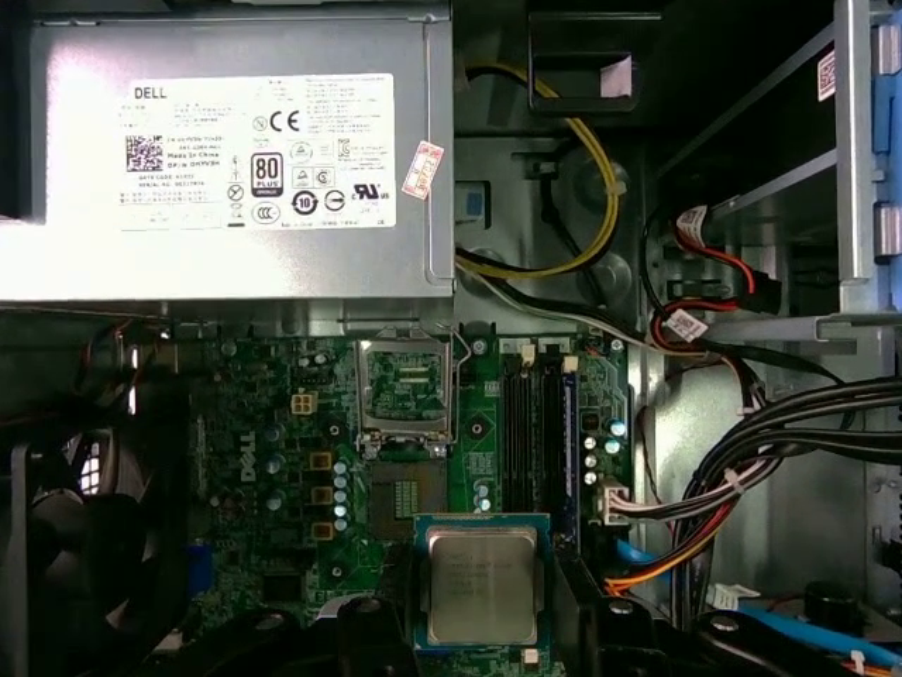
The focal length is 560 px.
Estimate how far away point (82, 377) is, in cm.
21.3
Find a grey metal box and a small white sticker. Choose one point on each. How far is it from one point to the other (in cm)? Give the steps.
Grey metal box: pixel (82, 246), depth ≈ 15.3 cm
Small white sticker: pixel (427, 158), depth ≈ 15.3 cm
Gap across the image ≈ 9.8 cm
Depth gap = 15.3 - 15.3 = 0.0 cm
Straight-line distance = √(gap across the image² + depth gap²) = √(9.8² + 0.0²) = 9.8 cm
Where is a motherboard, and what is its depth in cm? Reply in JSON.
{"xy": [340, 447], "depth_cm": 29.4}
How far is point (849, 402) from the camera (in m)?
0.212
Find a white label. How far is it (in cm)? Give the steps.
Position in the image: (261, 154)
Opposite edges: (123, 156), (393, 150)
Size in pixels = √((393 - 123)² + (156 - 150)²) = 270 px
Actual size ≈ 7.5 cm
Distance from the camera = focal length · actual size / size in pixels = 560 · 7.5 / 270 = 15.6 cm
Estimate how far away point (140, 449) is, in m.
0.220
